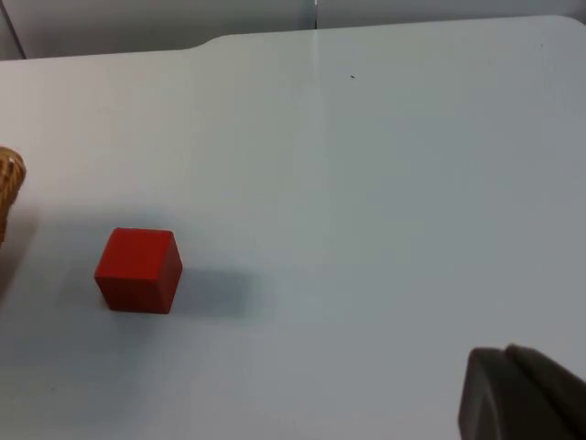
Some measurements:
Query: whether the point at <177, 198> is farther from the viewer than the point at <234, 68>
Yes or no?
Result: No
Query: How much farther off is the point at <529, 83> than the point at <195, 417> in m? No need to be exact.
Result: 0.25
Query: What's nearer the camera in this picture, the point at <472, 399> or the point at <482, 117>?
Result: point at <472, 399>
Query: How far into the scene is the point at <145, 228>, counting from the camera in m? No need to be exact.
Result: 0.52
